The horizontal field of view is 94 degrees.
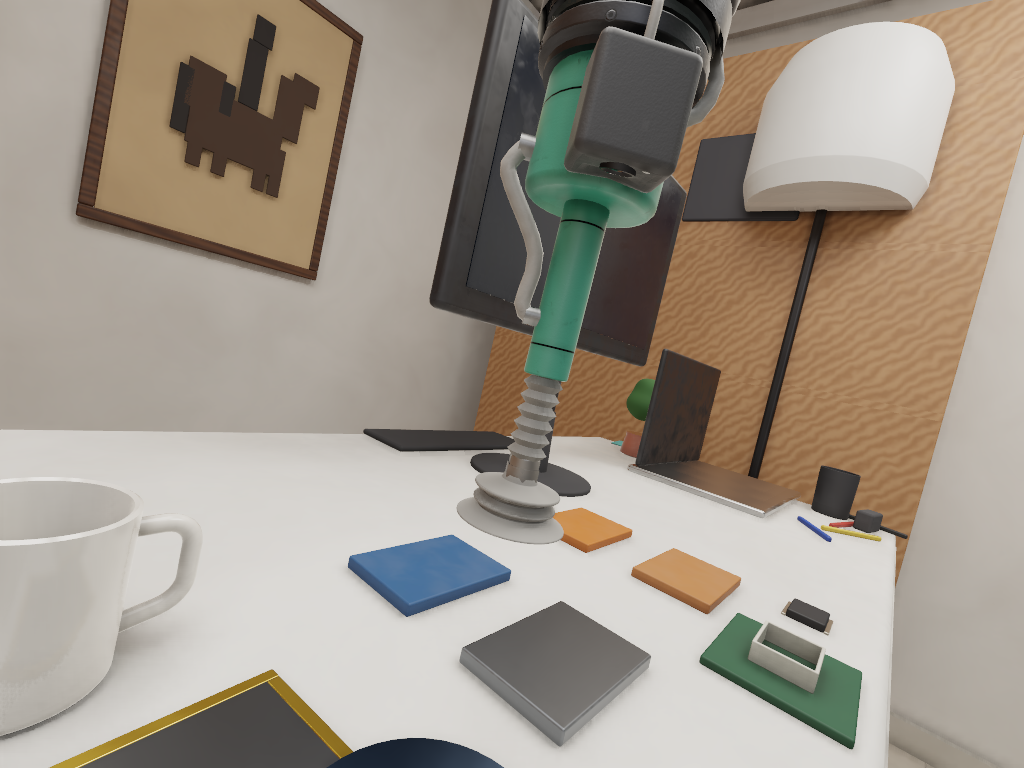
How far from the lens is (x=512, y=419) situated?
7.113ft

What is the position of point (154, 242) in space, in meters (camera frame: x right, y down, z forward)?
(-1.092, -0.432, 1.460)

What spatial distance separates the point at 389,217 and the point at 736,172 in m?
1.35

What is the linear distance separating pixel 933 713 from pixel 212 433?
2.22 meters

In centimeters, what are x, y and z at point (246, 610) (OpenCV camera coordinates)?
(-19.2, 16.4, 34.5)

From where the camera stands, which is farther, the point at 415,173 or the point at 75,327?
the point at 415,173

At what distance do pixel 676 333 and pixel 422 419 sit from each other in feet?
4.28

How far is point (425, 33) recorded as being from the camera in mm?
1989

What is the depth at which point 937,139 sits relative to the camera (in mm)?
1279

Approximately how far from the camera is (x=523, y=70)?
66.1cm

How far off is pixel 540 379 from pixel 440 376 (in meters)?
2.29

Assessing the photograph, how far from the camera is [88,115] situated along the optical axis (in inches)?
51.03

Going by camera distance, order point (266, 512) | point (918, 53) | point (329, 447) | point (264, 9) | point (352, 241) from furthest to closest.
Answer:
point (352, 241) > point (264, 9) > point (918, 53) > point (329, 447) > point (266, 512)

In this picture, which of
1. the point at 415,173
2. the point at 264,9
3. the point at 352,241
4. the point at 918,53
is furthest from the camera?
the point at 415,173

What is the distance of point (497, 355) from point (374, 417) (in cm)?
63.6

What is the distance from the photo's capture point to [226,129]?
1.50 meters

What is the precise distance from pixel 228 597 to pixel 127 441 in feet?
1.34

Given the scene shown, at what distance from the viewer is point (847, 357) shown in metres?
1.40

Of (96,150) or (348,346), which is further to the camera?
(348,346)

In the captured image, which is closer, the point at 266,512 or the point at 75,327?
the point at 266,512

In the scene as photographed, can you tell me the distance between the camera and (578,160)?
148mm

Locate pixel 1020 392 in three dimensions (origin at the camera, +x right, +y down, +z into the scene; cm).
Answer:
(158.0, 2.6, 148.5)

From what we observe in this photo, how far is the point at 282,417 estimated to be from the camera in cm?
187.3
